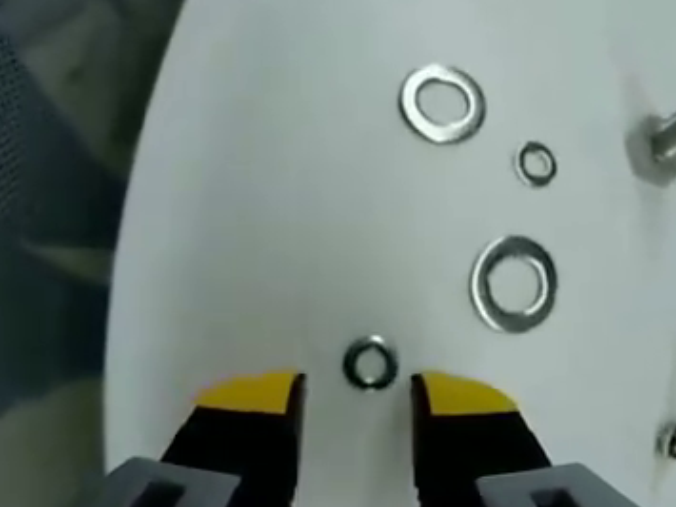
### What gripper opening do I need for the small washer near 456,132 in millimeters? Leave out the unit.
34

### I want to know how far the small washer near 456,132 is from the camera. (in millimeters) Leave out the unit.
152

